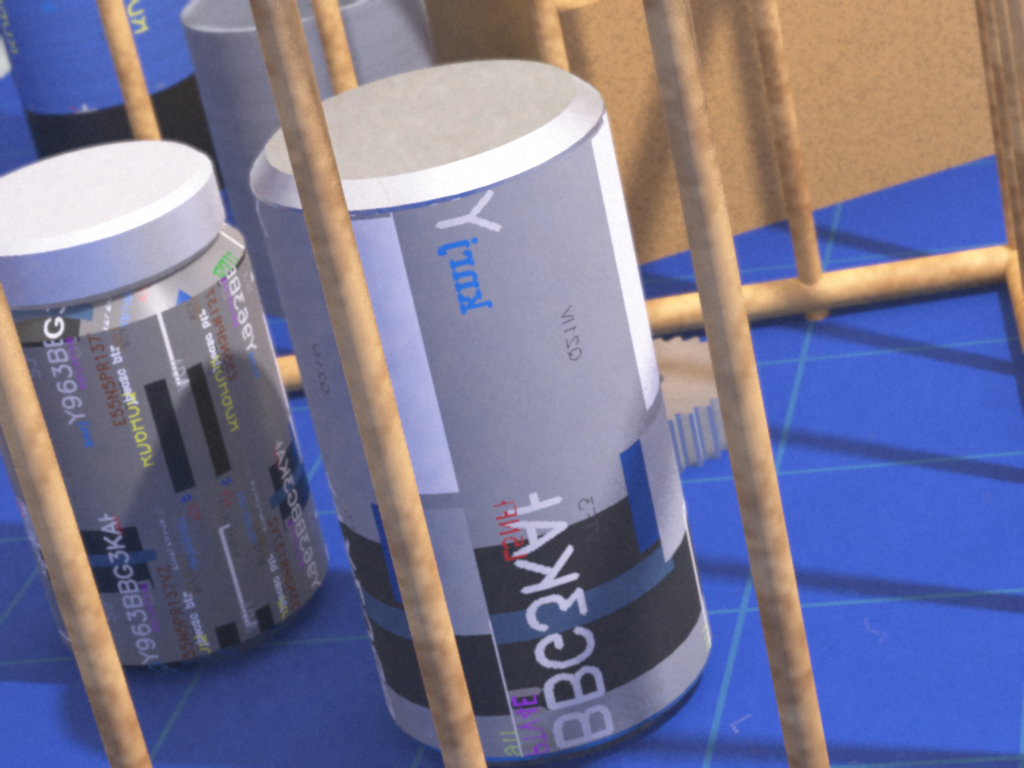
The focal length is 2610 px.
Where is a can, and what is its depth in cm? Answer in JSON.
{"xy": [503, 403], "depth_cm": 46.2}
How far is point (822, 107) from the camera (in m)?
0.71
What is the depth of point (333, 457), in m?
0.48
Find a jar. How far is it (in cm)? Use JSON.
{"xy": [159, 403], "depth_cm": 52.9}
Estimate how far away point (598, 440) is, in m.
0.47
